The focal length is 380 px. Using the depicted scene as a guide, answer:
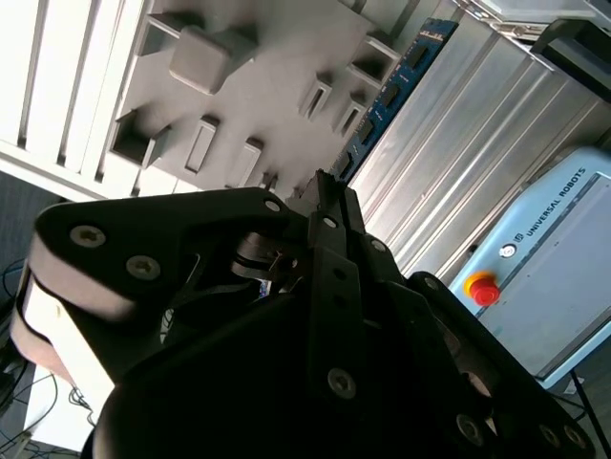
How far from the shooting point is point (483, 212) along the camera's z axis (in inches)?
16.39

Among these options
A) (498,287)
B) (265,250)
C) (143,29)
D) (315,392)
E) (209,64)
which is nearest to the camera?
(315,392)

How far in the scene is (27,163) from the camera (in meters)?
0.40

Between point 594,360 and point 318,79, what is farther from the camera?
point 594,360

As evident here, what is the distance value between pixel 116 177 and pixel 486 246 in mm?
397

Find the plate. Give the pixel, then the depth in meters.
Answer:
(258, 68), 0.339 meters

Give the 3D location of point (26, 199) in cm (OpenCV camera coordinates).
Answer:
(-97.4, -9.5, 130.9)

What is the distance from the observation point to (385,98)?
165 millimetres

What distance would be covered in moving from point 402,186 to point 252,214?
318mm

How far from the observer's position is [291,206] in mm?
138

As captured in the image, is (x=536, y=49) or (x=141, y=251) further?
(x=536, y=49)

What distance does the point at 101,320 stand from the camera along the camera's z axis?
0.07 meters

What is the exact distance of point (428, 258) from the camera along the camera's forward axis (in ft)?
1.47

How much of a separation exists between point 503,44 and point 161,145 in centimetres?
32.6

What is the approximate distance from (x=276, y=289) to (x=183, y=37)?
0.16 metres

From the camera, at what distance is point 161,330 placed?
3.09 inches

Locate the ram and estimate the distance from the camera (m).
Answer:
(393, 87), 0.164 m

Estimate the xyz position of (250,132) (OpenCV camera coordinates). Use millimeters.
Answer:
(-52, -91, 368)

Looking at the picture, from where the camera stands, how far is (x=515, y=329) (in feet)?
1.51
